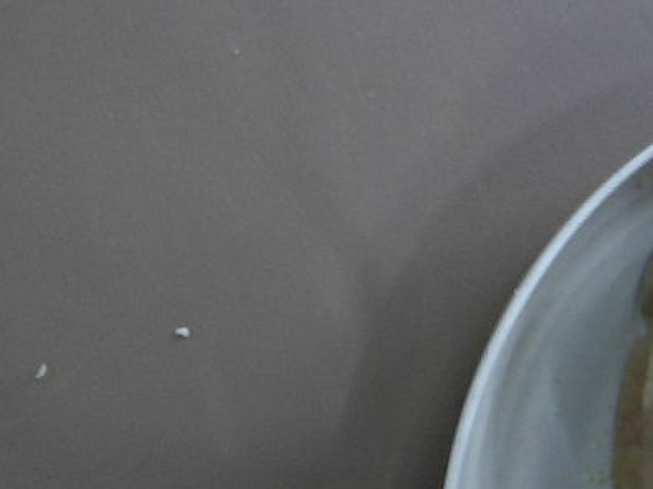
Distance from camera: which is greater, the spot at pixel [645, 442] or the spot at pixel [202, 424]?
A: the spot at pixel [645, 442] B: the spot at pixel [202, 424]
-> B
the camera and the spot at pixel [279, 429] more than 100 mm apart?
A: Yes B: No
-> A
Estimate the camera's range to the spot at pixel [553, 298].
A: 163 mm B: 275 mm
-> A
What's the depth to the spot at pixel [382, 237]?
A: 35 mm B: 76 mm C: 367 mm D: 167 mm
-> D
At what distance from the camera does the spot at pixel [85, 69] appear?
A: 76 mm B: 340 mm C: 161 mm D: 717 mm
-> C
